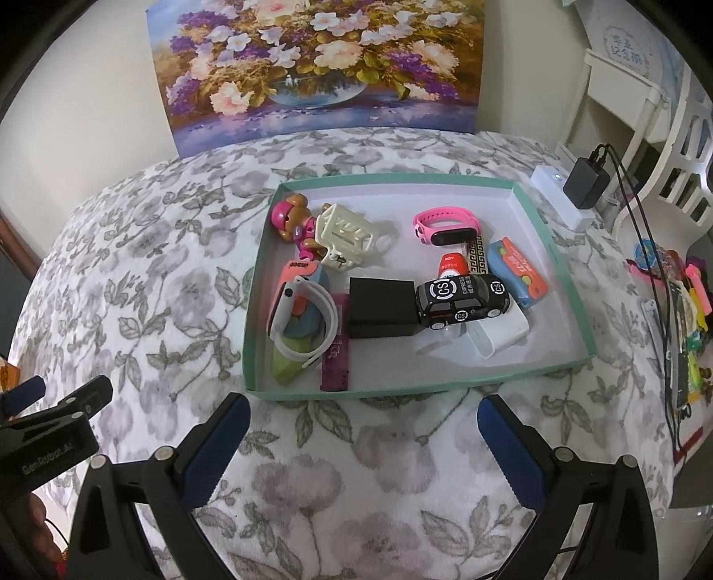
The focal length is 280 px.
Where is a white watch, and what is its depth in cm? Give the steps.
Location: (301, 287)
Edge pixels: (282, 354), (323, 287)
Size in the image = √((323 - 282)² + (354 - 287)²) = 79 px
Physical size ≈ 5.7 cm
Depth = focal length × physical size / size in the image = 280 × 5.7 / 79 = 20.2 cm
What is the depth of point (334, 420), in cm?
19.3
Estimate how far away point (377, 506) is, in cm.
16.1
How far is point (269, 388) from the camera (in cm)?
20.2
